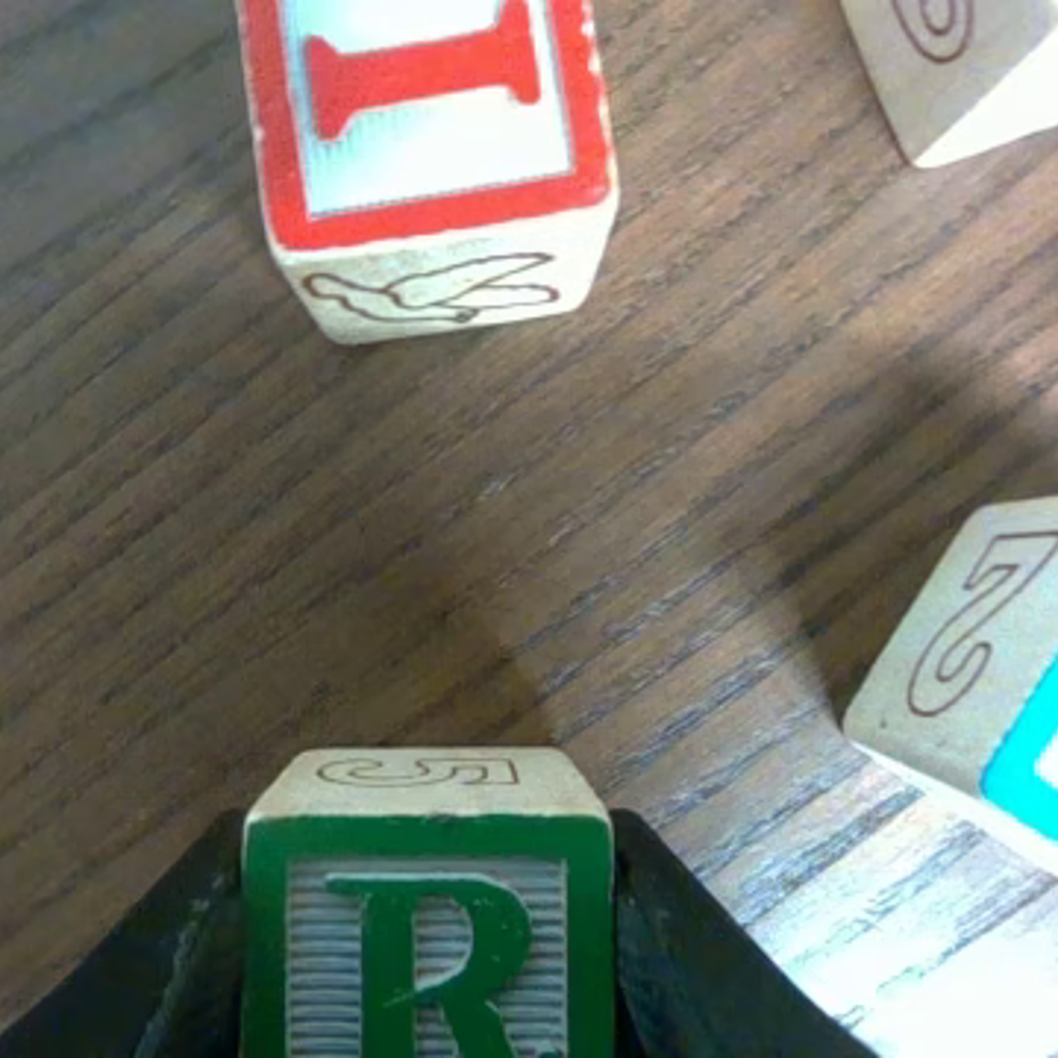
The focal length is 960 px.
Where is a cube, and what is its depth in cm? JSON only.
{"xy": [427, 104], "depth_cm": 8.0}
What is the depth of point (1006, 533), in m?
0.09
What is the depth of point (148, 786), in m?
0.11
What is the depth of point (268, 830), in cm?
7.4
